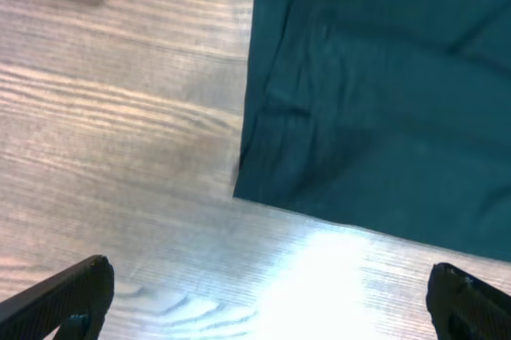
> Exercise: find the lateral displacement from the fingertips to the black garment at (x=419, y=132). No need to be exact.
right by 5 in
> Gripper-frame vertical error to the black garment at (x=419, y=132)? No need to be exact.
down by 1 in
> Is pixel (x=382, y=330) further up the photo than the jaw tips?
no
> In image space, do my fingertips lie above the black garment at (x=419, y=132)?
no
